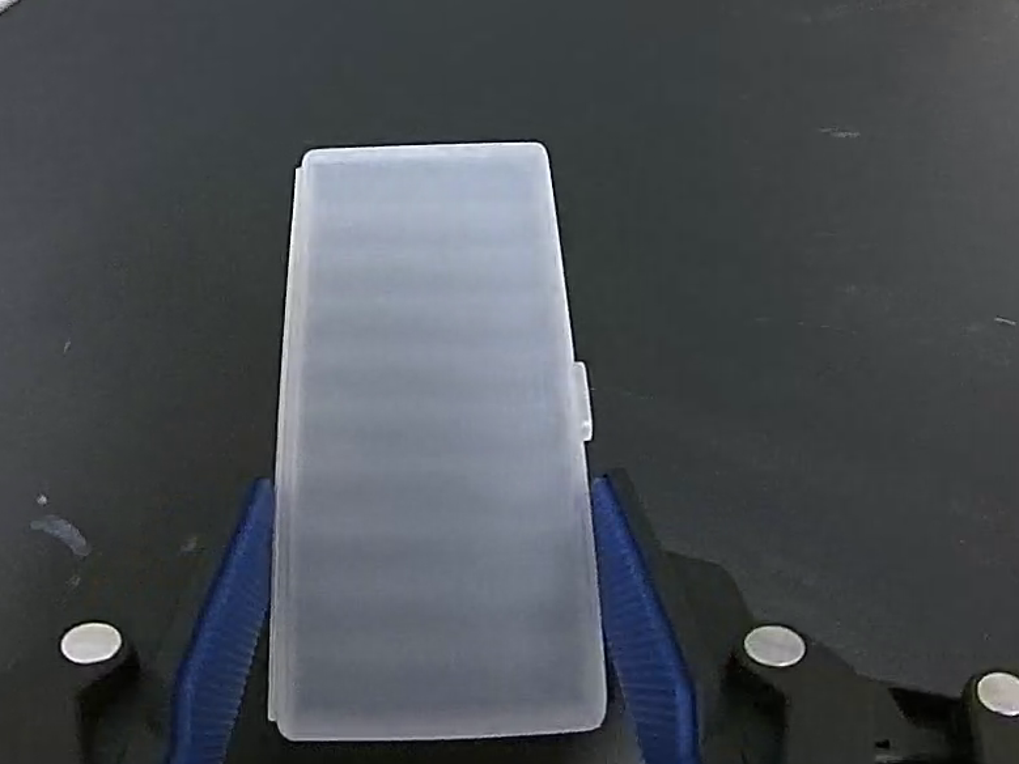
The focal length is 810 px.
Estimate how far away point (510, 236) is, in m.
0.145
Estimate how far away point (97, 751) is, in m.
0.063
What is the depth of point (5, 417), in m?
0.168
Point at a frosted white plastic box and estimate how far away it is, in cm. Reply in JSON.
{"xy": [437, 606], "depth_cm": 11.6}
